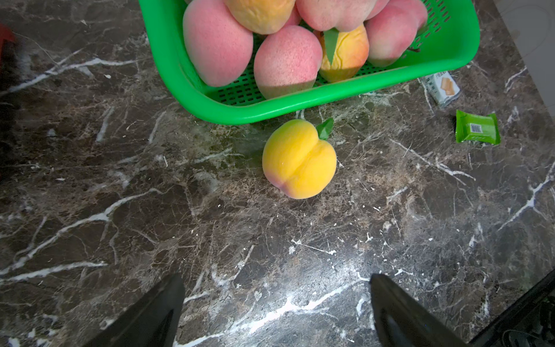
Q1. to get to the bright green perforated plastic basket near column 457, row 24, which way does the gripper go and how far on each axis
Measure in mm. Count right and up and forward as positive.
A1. +229, +133, +233

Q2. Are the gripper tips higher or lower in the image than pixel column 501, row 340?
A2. higher

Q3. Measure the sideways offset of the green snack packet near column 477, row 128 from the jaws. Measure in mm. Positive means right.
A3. +341

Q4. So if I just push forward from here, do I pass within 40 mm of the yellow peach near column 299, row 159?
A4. yes

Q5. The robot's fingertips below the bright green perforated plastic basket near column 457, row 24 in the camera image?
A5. yes

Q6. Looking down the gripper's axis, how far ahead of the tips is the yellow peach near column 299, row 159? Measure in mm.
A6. 115

